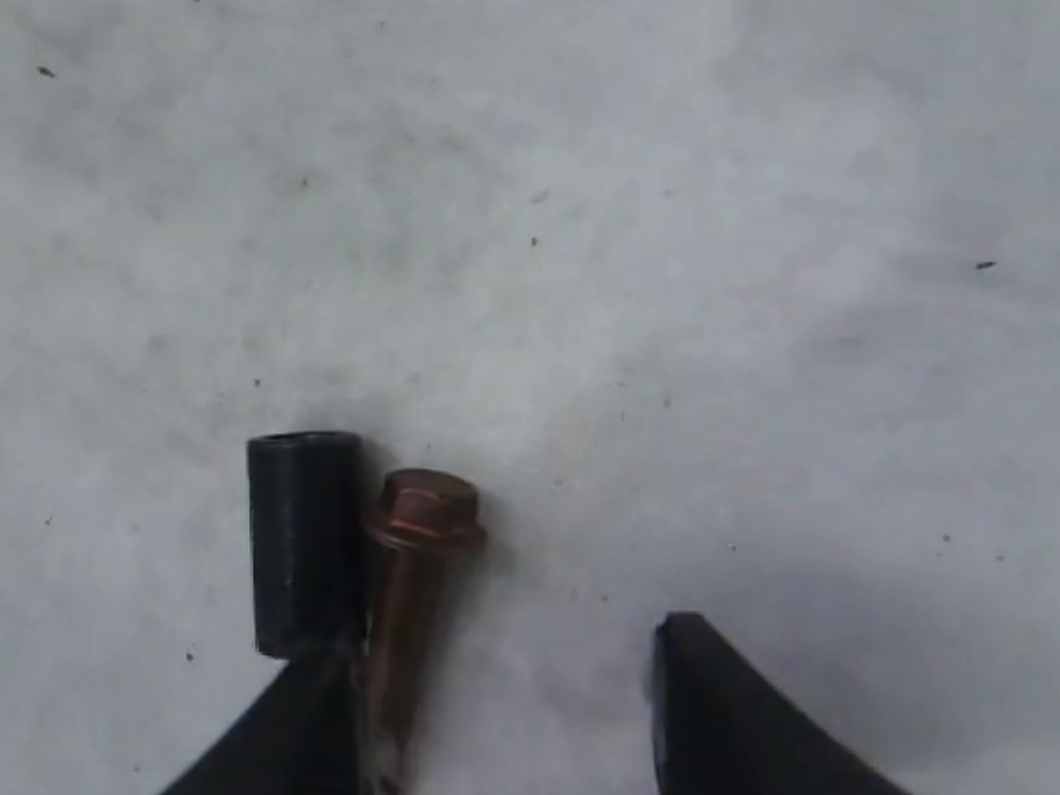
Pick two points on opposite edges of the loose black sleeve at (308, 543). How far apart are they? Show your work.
Physical size ≈ 1.7 cm
Edges: (250, 546), (365, 541)
Size in the image = √((365 − 250)² + (546 − 541)²) = 115 px
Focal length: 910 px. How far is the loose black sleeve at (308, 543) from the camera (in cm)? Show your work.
Distance = focal length × physical size ÷ size in the image = 910 × 1.7 ÷ 115 = 13.5 cm
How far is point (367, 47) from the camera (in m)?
0.145
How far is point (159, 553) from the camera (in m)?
0.154
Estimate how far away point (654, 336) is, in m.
0.145
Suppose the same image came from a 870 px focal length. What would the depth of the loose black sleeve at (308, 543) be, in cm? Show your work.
Distance = focal length × physical size ÷ size in the image = 870 × 1.7 ÷ 115 = 12.9 cm
